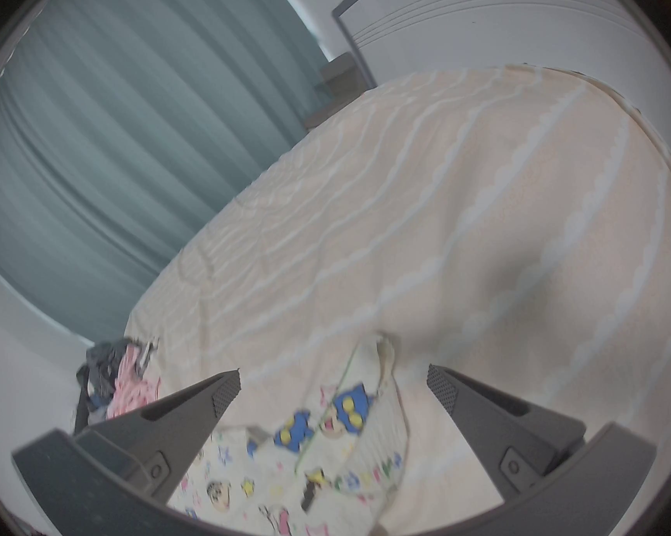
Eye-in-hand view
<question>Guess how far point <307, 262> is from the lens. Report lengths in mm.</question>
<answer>301 millimeters.</answer>
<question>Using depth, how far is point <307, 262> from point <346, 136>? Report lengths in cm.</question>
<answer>31 centimeters.</answer>
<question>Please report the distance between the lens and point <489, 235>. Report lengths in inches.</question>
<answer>6 inches.</answer>
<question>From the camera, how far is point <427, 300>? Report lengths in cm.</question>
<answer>17 centimeters.</answer>
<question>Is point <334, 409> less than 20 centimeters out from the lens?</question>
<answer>Yes.</answer>
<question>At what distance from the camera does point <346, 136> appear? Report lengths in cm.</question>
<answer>40 centimeters.</answer>
